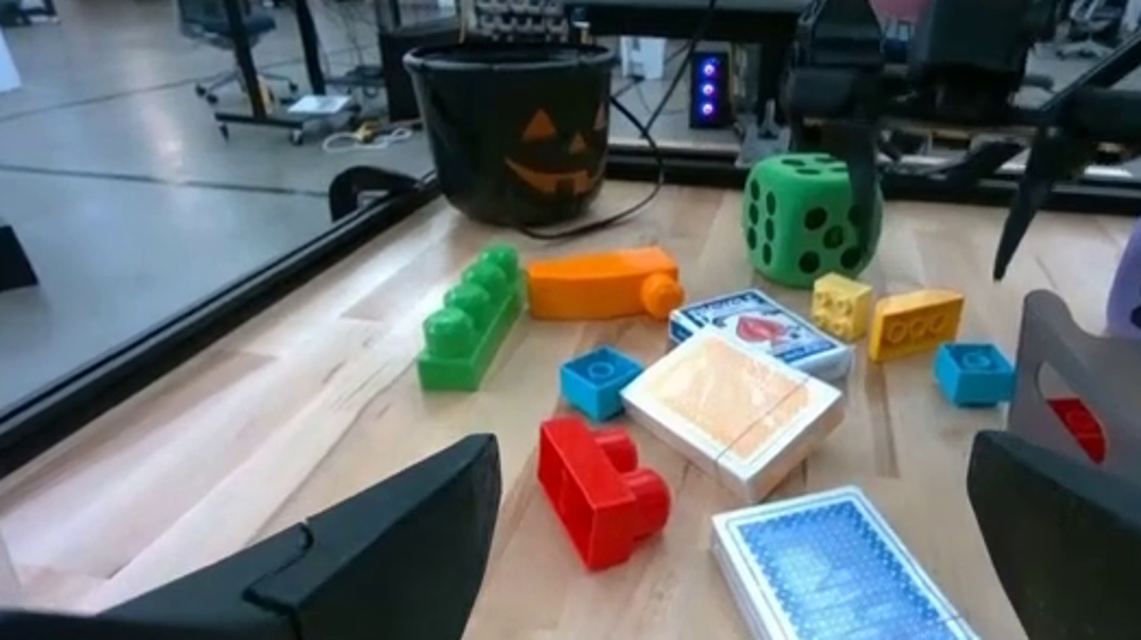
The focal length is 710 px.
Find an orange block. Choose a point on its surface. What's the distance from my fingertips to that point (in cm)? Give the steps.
Where the fingertips would meet: pixel (742, 460), depth: about 11.0 cm
Orange block: pixel (599, 286), depth: about 46.4 cm
Forward = object depth - fingertip depth = 46.4 - 11.0 = 35.4 cm
Right of the fingertips: about -6.1 cm
Down from the fingertips: about -5.2 cm
Straight-line distance = sqrt(forward^2 + right^2 + down^2) = sqrt(35.4^2 + (-6.1)^2 + (-5.2)^2) = 36.3 cm
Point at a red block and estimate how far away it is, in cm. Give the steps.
Pixel: (610, 497)
Edges: (553, 509), (637, 462)
Apparent span = sqrt((637 - 553)^2 + (509 - 462)^2) = 96 px
Real span: about 4.1 cm
Depth = focal length * real span / apparent span = 710 * 4.1 / 96 = 30.3 cm
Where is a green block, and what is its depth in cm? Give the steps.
Pixel: (804, 220)
Edges: (743, 220), (880, 220)
Apparent span = 880 - 743 = 137 px
Real span: about 10.4 cm
Depth = focal length * real span / apparent span = 710 * 10.4 / 137 = 53.9 cm
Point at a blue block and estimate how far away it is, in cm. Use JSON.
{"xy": [595, 375], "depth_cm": 37.1}
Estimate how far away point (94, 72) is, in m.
4.726
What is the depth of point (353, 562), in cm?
6.8
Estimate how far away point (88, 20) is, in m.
5.361
